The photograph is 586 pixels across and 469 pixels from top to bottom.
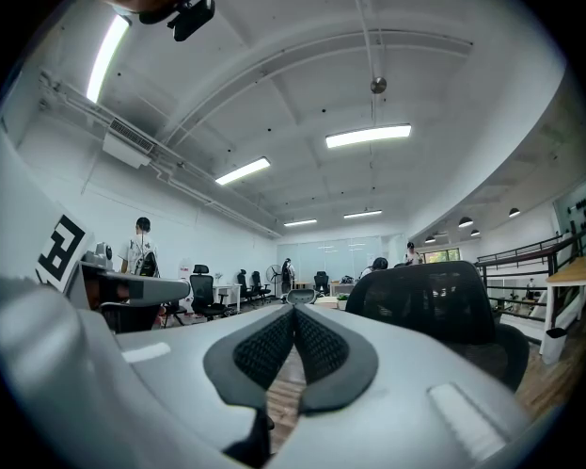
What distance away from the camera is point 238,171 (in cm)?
232.3

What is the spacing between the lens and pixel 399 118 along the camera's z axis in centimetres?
181.0

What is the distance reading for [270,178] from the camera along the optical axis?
12.762 ft

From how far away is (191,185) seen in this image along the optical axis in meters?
2.927

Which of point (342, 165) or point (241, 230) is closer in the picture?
point (342, 165)

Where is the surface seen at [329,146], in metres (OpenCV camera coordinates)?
(0.523, -1.258, 1.801)

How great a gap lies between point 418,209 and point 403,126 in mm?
3423

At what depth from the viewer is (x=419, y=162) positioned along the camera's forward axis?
2.774m

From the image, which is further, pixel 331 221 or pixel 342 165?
pixel 331 221

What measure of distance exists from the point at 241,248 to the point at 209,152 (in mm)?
3084

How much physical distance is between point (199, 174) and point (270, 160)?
5.894ft

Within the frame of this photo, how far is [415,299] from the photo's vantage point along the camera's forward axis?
0.815 feet

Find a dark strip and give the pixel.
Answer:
(248, 443)

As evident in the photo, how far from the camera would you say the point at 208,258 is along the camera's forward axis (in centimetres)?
350.4

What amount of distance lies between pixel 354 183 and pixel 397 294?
4.540 metres

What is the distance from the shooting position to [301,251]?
5966 millimetres

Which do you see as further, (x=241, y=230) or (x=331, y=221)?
(x=331, y=221)

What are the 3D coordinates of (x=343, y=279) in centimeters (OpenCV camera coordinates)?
(164.4, 145.3, 434.3)
